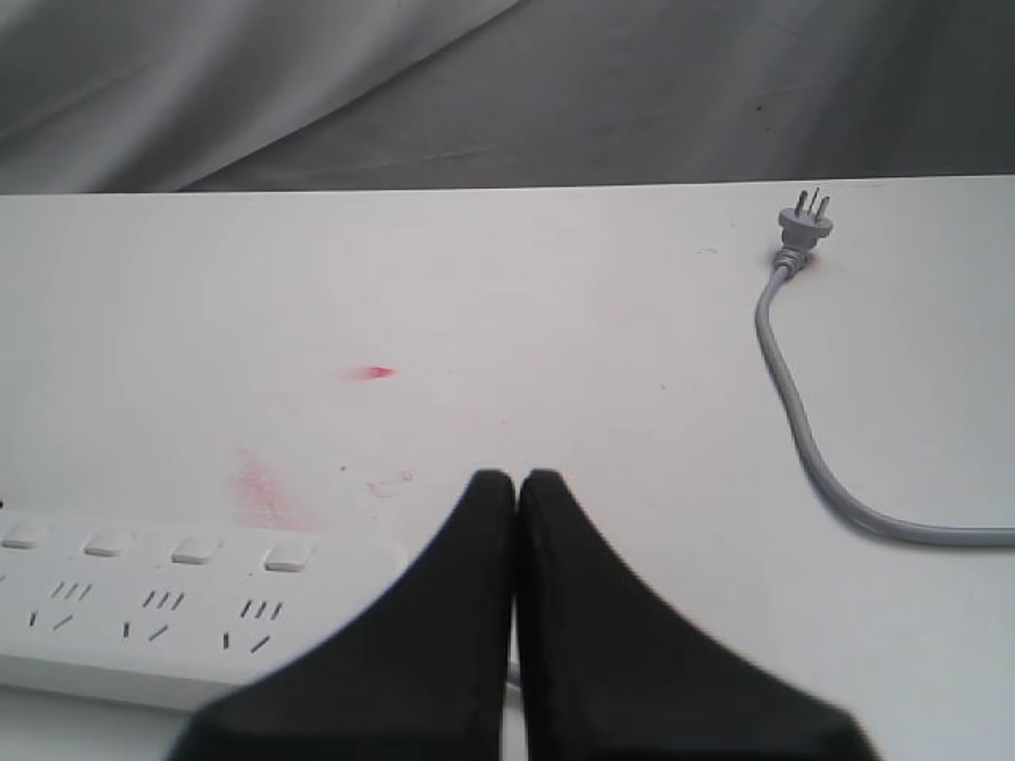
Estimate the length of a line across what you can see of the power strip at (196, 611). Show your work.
Physical size ≈ 7.8 cm
Edges: (190, 710), (203, 526)
Apparent size = √((203 − 190)² + (710 − 526)²) = 184 px
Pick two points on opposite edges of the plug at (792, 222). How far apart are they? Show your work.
Physical size ≈ 3.1 cm
Edges: (781, 211), (815, 244)
Apparent size = √((815 − 781)² + (244 − 211)²) = 47 px
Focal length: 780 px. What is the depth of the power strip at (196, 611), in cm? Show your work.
Depth = focal length × physical size ÷ apparent size = 780 × 7.8 ÷ 184 = 33.1 cm
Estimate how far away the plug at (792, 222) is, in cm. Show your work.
Depth = focal length × physical size ÷ apparent size = 780 × 3.1 ÷ 47 = 51.4 cm
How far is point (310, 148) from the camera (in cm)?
129.5
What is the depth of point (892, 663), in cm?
27.8
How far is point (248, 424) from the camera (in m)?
0.44
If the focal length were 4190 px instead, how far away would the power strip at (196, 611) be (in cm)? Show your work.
Depth = focal length × physical size ÷ apparent size = 4190 × 7.8 ÷ 184 = 177.6 cm
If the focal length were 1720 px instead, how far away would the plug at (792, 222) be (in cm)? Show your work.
Depth = focal length × physical size ÷ apparent size = 1720 × 3.1 ÷ 47 = 113.4 cm
